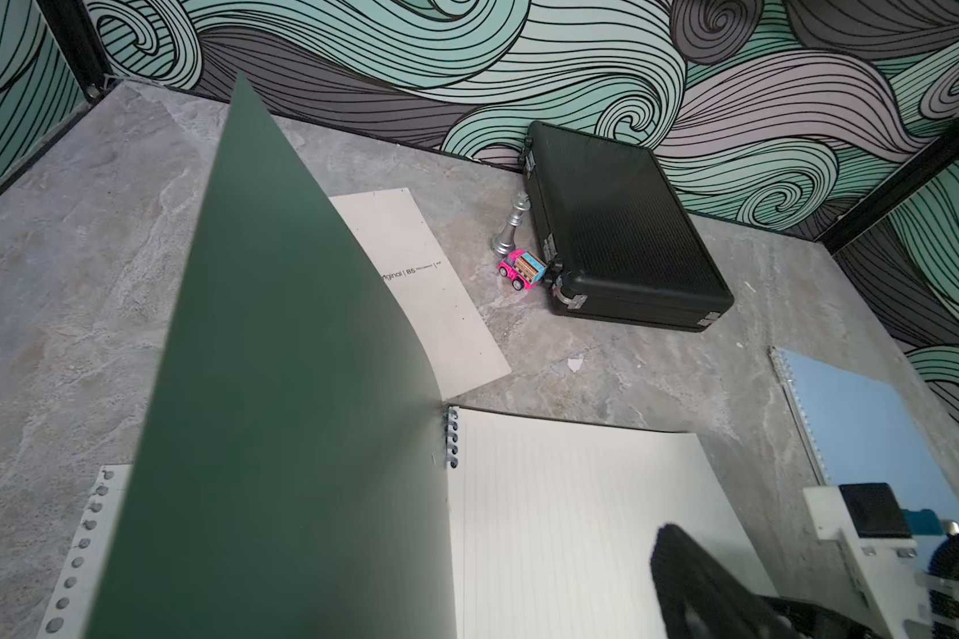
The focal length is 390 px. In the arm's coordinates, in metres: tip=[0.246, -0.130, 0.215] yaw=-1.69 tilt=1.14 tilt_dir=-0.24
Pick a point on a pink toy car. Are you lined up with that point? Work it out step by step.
Pink toy car: at (518, 267)
Spot straight below the gripper: (397, 600)
Error right in the image ≈ 0.097 m
Error up in the image ≈ 0.290 m
Image right, in the arm's axes = (cos(yaw), sin(yaw)) = (cos(-1.69), sin(-1.69)) = (-0.119, -0.993)
Image up, in the arm's axes = (-sin(yaw), cos(yaw)) = (0.993, -0.119)
Move = error right × image right + error up × image up = 0.097 × (-0.119, -0.993) + 0.290 × (0.993, -0.119) = (0.276, -0.131) m
Goal = tip + move = (0.246, -0.130) + (0.276, -0.131) = (0.522, -0.261) m
Length of the move = √(0.276² + (-0.131)²) = 0.306 m
Lined up (within 0.02 m)? 0.306 ≥ 0.02, so no
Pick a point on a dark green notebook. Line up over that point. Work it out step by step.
Dark green notebook: at (282, 548)
Spot straight below the gripper: (397, 600)
Error right in the image ≈ -0.044 m
Error up in the image ≈ -0.004 m
Image right, in the arm's axes = (cos(yaw), sin(yaw)) = (cos(-1.69), sin(-1.69)) = (-0.119, -0.993)
Image up, in the arm's axes = (-sin(yaw), cos(yaw)) = (0.993, -0.119)
Move = error right × image right + error up × image up = -0.044 × (-0.119, -0.993) + (-0.004) × (0.993, -0.119) = (0.001, 0.044) m
Goal = tip + move = (0.246, -0.130) + (0.001, 0.044) = (0.247, -0.086) m
Length of the move = √(0.001² + 0.044²) = 0.044 m
Lined up already (within 0.02 m)? 0.044 ≥ 0.02, so no
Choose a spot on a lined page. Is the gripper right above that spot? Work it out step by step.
Lined page: at (564, 496)
Spot straight below the gripper: (397, 600)
Error right in the image ≈ 0.132 m
Error up in the image ≈ 0.070 m
Image right, in the arm's axes = (cos(yaw), sin(yaw)) = (cos(-1.69), sin(-1.69)) = (-0.119, -0.993)
Image up, in the arm's axes = (-sin(yaw), cos(yaw)) = (0.993, -0.119)
Move = error right × image right + error up × image up = 0.132 × (-0.119, -0.993) + 0.070 × (0.993, -0.119) = (0.054, -0.139) m
Goal = tip + move = (0.246, -0.130) + (0.054, -0.139) = (0.300, -0.269) m
Length of the move = √(0.054² + (-0.139)²) = 0.149 m
Lined up (within 0.02 m)? 0.149 ≥ 0.02, so no
